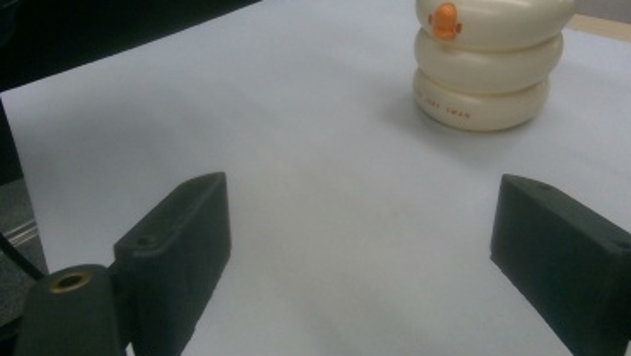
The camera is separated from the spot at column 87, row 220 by 10.4in.
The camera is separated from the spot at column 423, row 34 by 10.3in.
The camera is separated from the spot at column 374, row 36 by 16.3in.
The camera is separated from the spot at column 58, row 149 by 13.1in.
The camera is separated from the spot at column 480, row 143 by 10.6in.
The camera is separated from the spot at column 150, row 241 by 2.7in.
